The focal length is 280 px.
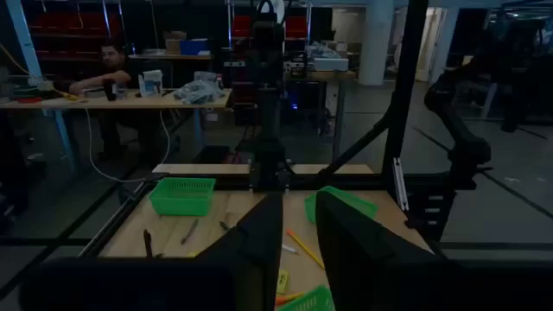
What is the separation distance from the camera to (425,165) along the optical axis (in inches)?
114.50

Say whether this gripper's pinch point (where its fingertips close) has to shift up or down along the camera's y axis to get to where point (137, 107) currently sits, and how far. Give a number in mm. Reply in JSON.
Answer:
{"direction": "up", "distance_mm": 410}

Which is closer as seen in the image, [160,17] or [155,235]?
[155,235]

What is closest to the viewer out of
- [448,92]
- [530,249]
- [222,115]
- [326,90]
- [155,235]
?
[155,235]

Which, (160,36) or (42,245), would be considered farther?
(160,36)

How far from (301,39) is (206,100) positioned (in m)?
2.466

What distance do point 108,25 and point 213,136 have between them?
2169mm

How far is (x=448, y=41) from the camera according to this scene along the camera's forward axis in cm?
492.6

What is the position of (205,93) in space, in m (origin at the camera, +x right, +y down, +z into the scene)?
(-0.592, -0.522, 2.265)

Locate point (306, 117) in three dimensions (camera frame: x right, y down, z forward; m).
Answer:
(0.384, -0.563, 3.848)

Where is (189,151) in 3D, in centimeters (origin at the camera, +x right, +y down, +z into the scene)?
(-97.1, -7.1, 306.6)

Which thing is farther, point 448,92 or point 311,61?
point 311,61

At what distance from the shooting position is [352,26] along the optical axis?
4.966 m

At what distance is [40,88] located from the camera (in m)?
2.190

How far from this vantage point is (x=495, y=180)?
282.9 centimetres

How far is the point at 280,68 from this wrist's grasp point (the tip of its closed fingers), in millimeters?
512

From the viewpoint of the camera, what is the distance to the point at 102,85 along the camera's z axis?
91.98 inches

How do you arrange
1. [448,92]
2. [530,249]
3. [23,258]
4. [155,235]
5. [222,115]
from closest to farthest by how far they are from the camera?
[155,235] → [448,92] → [23,258] → [530,249] → [222,115]

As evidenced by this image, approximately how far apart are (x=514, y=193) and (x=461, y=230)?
0.993 m

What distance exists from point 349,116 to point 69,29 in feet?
13.397

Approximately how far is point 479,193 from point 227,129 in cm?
287.4

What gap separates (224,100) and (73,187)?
5.222 feet

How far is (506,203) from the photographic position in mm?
2470

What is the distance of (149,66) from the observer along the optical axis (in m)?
2.543

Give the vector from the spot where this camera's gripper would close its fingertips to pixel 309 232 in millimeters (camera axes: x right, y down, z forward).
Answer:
(65, 159, 558)

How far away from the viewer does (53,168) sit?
110.95 inches

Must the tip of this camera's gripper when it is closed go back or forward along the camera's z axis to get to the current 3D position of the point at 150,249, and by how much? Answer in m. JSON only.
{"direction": "forward", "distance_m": 0.496}
